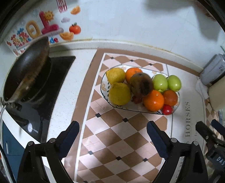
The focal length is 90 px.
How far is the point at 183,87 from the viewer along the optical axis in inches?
11.78

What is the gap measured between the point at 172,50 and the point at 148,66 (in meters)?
0.162

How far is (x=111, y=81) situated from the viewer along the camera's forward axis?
0.255 metres

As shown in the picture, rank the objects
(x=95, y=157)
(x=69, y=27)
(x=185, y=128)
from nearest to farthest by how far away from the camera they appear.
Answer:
(x=95, y=157)
(x=185, y=128)
(x=69, y=27)

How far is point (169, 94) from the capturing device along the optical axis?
227mm

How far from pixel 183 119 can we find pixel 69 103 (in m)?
0.424

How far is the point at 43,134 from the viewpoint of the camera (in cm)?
22.4

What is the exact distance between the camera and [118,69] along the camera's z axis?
0.258m

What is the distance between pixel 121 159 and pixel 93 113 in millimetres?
167

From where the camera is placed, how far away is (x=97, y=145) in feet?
0.733

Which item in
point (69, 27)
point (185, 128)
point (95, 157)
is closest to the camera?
point (95, 157)

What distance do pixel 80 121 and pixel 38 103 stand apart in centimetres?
21.1

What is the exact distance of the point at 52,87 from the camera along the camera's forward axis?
1.001 feet

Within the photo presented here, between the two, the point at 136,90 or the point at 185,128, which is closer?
the point at 136,90

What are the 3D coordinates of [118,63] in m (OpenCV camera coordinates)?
(0.023, -0.114, 0.348)

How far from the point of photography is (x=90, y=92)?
296mm

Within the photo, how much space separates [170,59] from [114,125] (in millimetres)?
403

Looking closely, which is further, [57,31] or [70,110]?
[57,31]

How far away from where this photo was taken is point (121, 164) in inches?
7.67

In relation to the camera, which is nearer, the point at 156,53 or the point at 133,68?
the point at 133,68

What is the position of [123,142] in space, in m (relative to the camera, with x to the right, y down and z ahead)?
(0.030, 0.148, 0.226)

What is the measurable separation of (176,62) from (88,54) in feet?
1.461

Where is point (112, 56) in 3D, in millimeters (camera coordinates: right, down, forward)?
(1, -150, 366)
